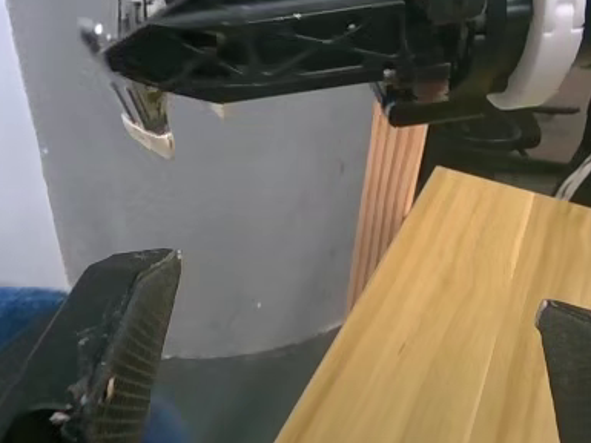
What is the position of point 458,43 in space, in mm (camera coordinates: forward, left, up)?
(140, -37, 41)

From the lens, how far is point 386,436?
0.340 metres

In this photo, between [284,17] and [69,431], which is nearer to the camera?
[69,431]

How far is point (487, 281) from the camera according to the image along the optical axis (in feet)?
1.474

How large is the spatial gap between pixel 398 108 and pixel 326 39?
1.20 inches

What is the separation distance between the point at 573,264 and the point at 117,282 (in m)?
0.446

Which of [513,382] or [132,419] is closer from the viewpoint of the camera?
[132,419]

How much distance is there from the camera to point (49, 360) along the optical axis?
0.065 meters

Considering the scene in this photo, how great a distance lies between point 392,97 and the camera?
0.152 metres

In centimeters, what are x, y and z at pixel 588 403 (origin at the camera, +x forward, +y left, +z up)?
(8.4, -4.2, -2.6)

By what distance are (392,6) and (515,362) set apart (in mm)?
300

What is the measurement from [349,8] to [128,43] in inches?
1.91

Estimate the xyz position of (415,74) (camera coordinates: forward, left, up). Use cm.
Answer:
(14.4, -2.8, 3.5)

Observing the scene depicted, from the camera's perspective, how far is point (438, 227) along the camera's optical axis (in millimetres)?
527

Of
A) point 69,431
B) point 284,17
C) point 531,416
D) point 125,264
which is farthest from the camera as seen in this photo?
point 531,416

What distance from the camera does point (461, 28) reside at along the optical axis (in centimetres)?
13.7

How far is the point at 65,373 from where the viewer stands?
0.063 metres

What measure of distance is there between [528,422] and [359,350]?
116mm

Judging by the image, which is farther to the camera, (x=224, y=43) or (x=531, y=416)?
(x=531, y=416)

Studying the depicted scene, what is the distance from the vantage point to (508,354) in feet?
1.253

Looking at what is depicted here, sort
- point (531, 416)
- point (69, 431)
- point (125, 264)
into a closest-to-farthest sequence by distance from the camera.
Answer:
point (69, 431) → point (125, 264) → point (531, 416)

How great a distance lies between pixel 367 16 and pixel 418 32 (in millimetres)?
12

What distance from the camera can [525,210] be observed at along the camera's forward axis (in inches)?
20.77
